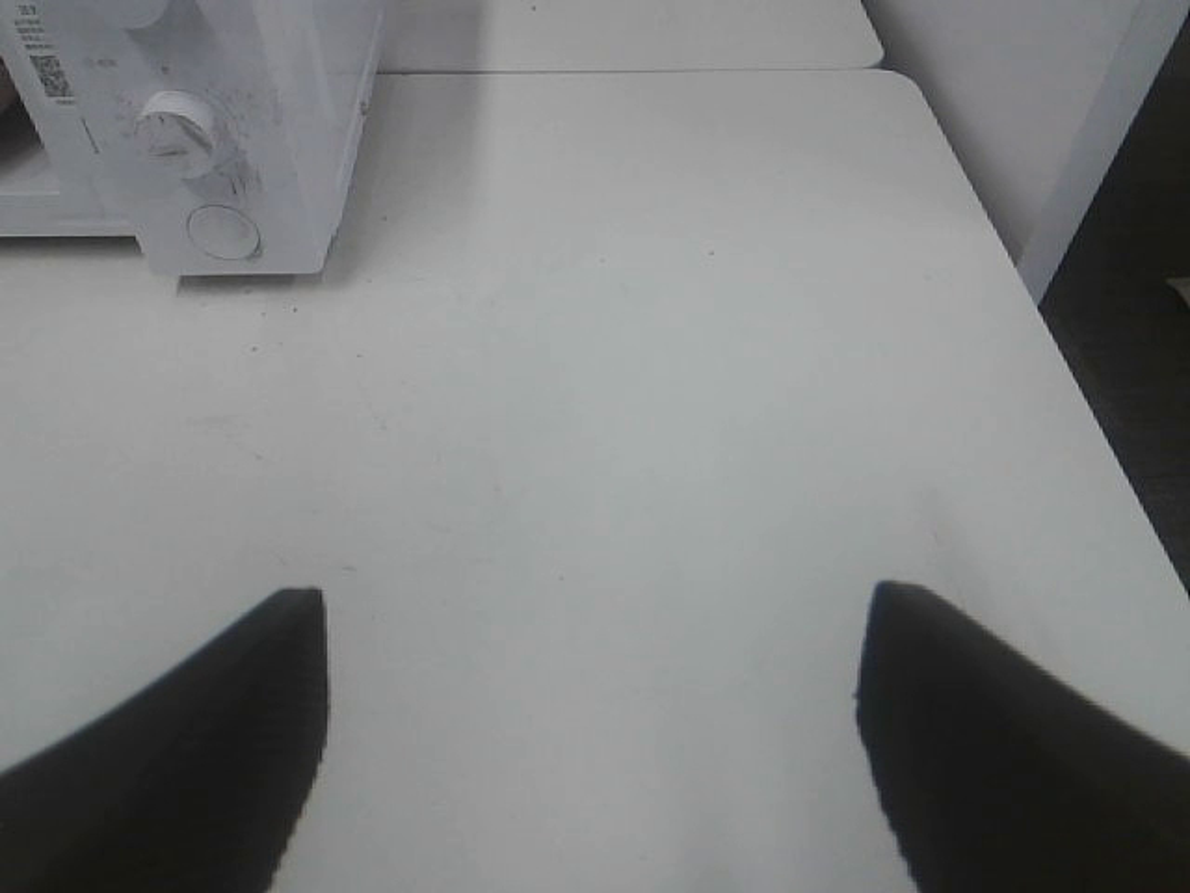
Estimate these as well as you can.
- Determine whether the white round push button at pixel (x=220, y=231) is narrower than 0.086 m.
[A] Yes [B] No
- A
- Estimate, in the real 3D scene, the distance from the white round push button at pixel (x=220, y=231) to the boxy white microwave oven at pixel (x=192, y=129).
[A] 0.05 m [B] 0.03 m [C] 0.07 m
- C
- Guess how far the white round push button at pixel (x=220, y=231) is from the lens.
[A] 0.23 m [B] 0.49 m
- B
